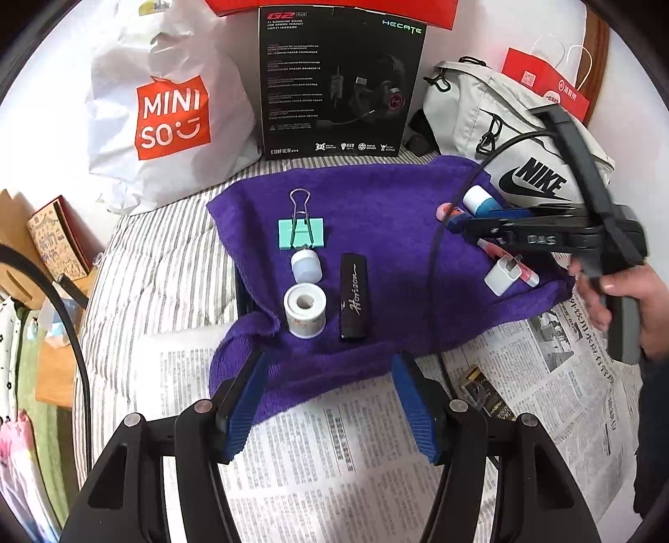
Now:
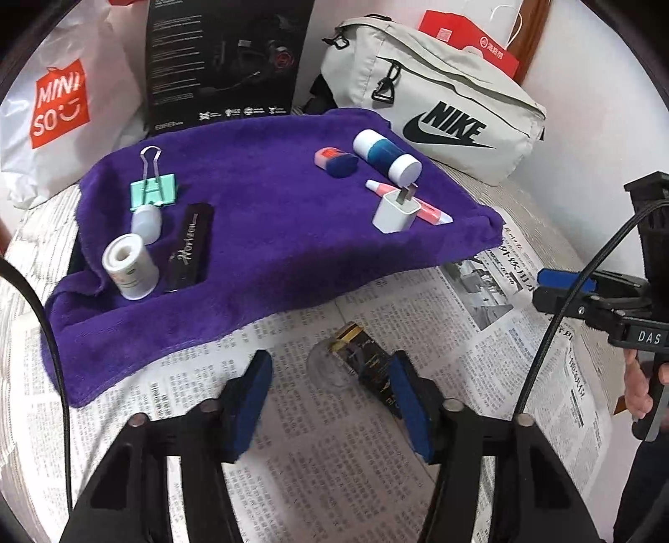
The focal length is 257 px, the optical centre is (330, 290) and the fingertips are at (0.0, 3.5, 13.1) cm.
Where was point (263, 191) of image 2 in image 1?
[398, 243]
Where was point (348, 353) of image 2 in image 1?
[472, 388]
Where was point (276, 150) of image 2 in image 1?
[400, 200]
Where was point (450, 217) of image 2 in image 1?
[537, 277]
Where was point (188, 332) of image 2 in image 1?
[366, 373]
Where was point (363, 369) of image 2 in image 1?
[481, 399]
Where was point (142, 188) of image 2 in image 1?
[291, 228]
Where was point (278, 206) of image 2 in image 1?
[414, 261]
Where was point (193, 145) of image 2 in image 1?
[326, 186]
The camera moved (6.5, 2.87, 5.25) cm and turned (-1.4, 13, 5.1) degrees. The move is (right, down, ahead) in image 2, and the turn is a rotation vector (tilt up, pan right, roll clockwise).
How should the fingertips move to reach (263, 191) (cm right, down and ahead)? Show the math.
In image 1: (398, 243)
Lens distortion: too large to triangulate
Estimated depth ≈ 20.2 cm
Right of the camera ≈ -5.7 cm
Down from the camera ≈ -8.5 cm
From the fingertips = (right, down, depth) − fingertips = (-5.7, -8.5, 20.2) − (0.0, 3.5, 13.1) = (-5.7, -12.0, 7.1) cm
Would the fingertips close on that exact spot? no
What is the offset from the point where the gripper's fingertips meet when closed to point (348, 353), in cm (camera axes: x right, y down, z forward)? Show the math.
In image 1: (472, 388)
Lens distortion: too large to triangulate
Estimated depth ≈ 13.5 cm
Right of the camera = (x − centre x) × depth / focal length = (348 − 330) × 13.5 / 257 = 0.9 cm
Down from the camera = (y − centre y) × depth / focal length = (353 − 290) × 13.5 / 257 = 3.3 cm
From the fingertips = (right, down, depth) − fingertips = (0.9, 3.3, 13.5) − (0.0, 3.5, 13.1) = (0.9, -0.2, 0.4) cm
Would the fingertips close on that exact spot? yes
